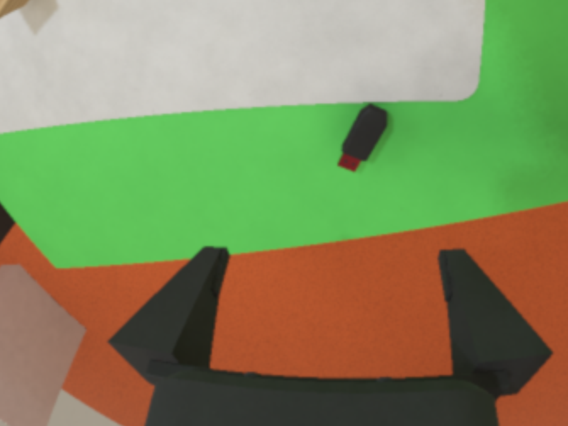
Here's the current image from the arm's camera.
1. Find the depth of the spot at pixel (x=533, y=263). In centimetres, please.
123.4
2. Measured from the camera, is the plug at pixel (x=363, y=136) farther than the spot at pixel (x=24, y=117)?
no
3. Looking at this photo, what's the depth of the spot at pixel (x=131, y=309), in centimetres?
199.3
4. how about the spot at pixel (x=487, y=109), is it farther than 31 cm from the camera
no
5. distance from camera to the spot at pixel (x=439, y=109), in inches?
8.2
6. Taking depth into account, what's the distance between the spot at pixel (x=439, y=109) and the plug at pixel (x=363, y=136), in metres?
0.048
